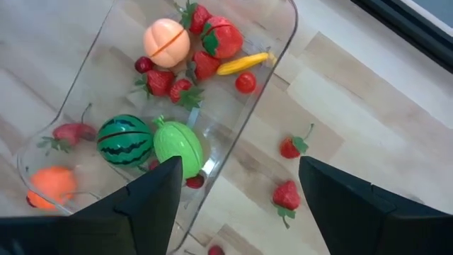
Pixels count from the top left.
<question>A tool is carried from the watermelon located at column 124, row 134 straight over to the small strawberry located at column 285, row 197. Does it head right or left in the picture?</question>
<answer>right</answer>
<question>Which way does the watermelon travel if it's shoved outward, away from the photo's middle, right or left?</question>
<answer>left</answer>
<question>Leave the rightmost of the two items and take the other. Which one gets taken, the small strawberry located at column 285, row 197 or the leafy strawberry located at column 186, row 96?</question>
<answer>the leafy strawberry</answer>
